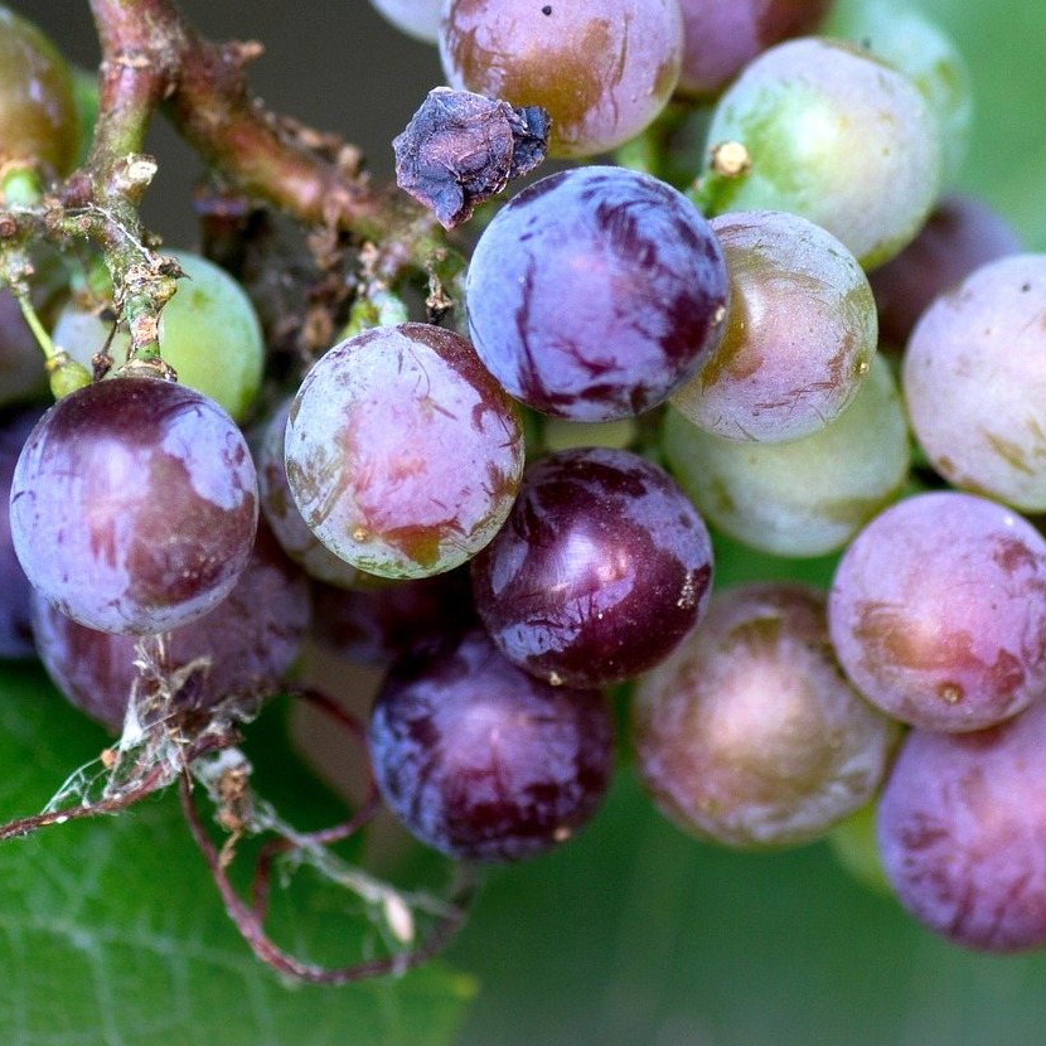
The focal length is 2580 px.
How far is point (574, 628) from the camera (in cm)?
12.9
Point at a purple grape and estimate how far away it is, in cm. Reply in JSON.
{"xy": [207, 642], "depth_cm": 13.5}
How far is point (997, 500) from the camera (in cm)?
14.2
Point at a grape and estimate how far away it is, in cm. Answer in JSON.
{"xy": [1016, 826], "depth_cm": 13.9}
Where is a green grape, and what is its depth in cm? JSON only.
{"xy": [798, 473], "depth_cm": 14.0}
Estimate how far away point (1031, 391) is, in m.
0.14
